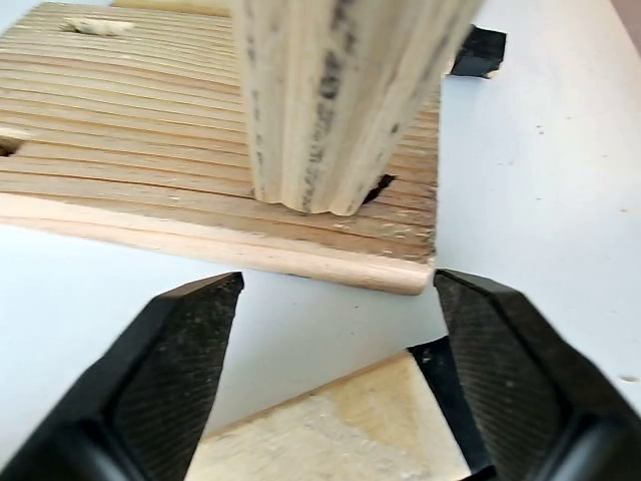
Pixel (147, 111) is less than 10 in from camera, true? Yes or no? yes
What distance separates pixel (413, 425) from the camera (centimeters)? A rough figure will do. Looks like 9 cm.
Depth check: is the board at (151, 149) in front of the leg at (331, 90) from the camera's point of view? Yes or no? no
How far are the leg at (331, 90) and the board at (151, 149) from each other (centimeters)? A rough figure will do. About 10 cm.
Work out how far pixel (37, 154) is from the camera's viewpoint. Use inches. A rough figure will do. That's 5 in.
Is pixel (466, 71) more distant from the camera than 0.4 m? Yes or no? no
